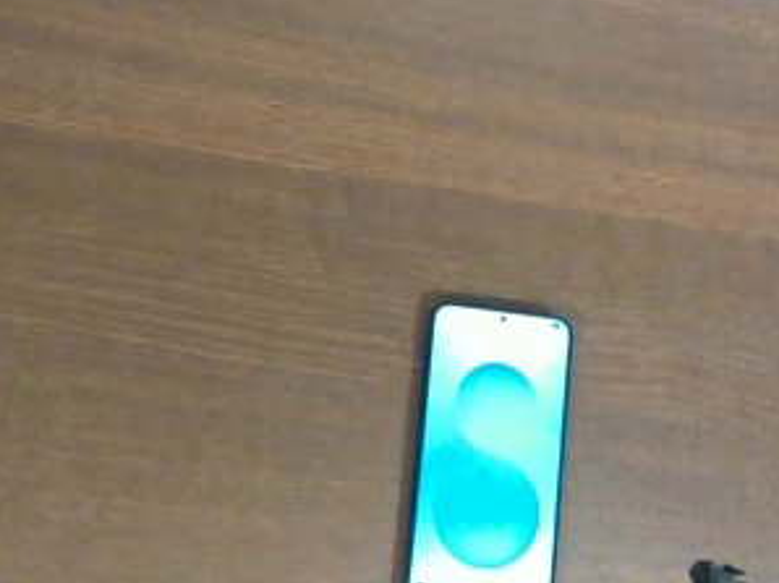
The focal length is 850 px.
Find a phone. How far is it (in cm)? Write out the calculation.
Location: (497, 359)
Edge pixels: (416, 459), (562, 472)
Apparent span = sqrt((562 - 416)^2 + (472 - 459)^2) = 147 px
Actual span: about 7.6 cm
Depth = focal length * actual span / apparent span = 850 * 7.6 / 147 = 43.9 cm
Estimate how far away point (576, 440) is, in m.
0.445
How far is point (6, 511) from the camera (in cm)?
40.3
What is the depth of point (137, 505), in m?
0.411
